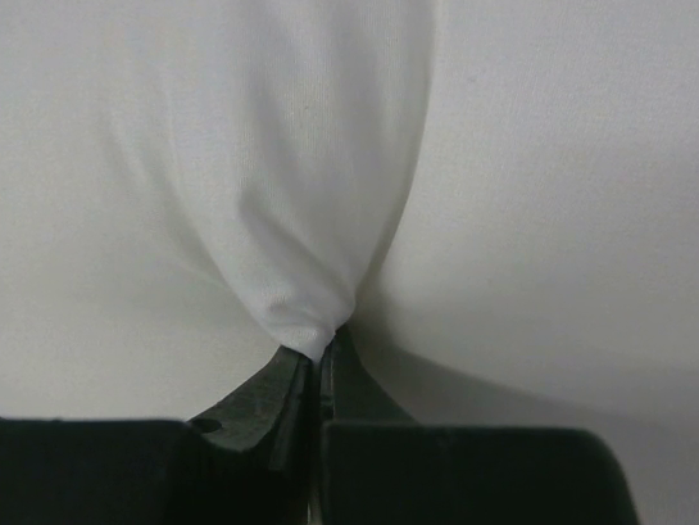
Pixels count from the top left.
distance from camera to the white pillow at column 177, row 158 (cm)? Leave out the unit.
13.3
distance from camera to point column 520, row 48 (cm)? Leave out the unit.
10.8
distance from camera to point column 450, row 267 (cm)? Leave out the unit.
12.0
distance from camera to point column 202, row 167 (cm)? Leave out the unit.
12.7
